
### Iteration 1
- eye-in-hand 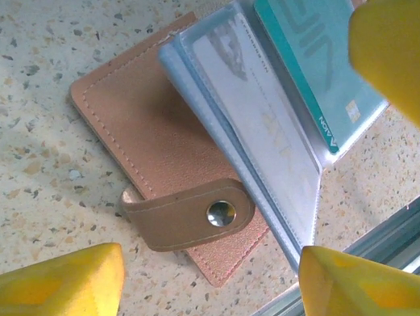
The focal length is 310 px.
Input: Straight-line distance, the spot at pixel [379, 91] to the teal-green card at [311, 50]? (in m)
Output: Around 0.077 meters, point to point.
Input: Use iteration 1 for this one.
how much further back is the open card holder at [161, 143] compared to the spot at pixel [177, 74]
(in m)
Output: 0.037 meters behind.

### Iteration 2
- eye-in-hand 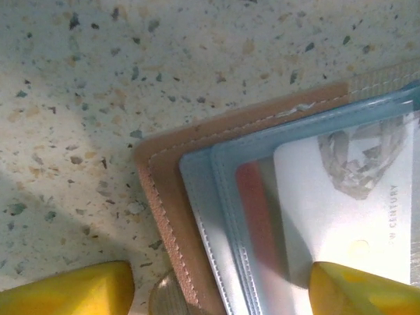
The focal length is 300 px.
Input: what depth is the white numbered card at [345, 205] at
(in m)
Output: 0.083 meters from the camera.
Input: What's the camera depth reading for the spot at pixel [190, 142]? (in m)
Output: It's 0.077 meters away.

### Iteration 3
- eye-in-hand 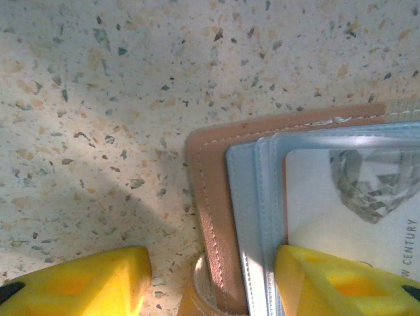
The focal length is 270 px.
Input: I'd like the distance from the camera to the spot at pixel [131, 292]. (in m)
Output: 0.076 meters or so.

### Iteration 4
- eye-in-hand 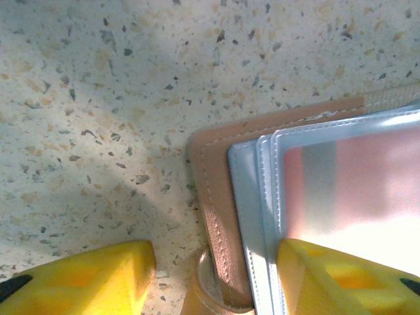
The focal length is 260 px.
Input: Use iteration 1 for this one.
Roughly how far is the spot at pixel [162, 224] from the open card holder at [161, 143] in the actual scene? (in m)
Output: My estimate is 0.031 meters.
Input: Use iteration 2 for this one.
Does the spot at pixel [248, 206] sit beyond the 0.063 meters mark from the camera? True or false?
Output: true
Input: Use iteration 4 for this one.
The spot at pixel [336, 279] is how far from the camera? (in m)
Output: The camera is 0.071 meters from the spot at pixel [336, 279].
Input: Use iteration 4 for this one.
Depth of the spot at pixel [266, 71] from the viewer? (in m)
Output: Estimated at 0.077 meters.
